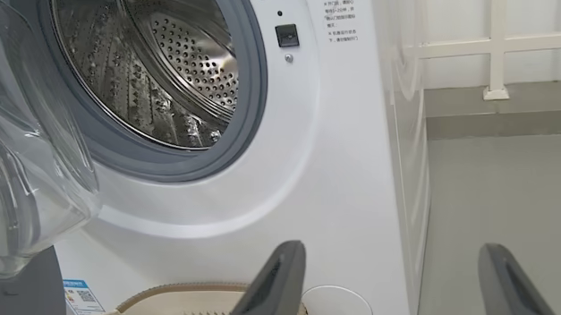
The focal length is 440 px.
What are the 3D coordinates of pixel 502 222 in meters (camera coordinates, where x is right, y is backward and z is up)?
(0.430, -0.804, -0.127)

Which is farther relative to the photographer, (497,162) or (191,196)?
(497,162)

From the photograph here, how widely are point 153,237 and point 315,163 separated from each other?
10.87 inches

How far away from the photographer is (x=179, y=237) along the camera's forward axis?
2.089ft

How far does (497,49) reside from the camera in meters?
1.108

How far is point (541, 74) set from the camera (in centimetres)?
119.2

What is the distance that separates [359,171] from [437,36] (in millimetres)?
872

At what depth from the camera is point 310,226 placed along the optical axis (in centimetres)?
55.1

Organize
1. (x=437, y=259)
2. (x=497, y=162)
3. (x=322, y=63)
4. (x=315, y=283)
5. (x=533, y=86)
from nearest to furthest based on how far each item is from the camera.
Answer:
1. (x=322, y=63)
2. (x=315, y=283)
3. (x=437, y=259)
4. (x=497, y=162)
5. (x=533, y=86)

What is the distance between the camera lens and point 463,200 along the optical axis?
90.4 cm

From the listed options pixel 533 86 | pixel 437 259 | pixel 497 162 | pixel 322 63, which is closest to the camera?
pixel 322 63

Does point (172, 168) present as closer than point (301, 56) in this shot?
No

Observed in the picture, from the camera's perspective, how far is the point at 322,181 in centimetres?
51.2

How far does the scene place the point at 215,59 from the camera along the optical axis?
0.815m

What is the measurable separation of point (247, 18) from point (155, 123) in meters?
0.286

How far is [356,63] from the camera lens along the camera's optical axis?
432 mm

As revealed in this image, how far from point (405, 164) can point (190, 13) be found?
45.4 centimetres

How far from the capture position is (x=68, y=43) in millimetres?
631

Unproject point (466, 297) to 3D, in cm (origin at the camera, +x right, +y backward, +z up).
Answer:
(29.4, -66.3, -22.6)

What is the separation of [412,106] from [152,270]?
1.469ft

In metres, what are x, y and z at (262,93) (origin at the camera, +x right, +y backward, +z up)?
(-0.018, -0.508, 0.069)

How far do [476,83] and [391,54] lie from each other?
88.4 cm

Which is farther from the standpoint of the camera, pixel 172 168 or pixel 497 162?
pixel 497 162
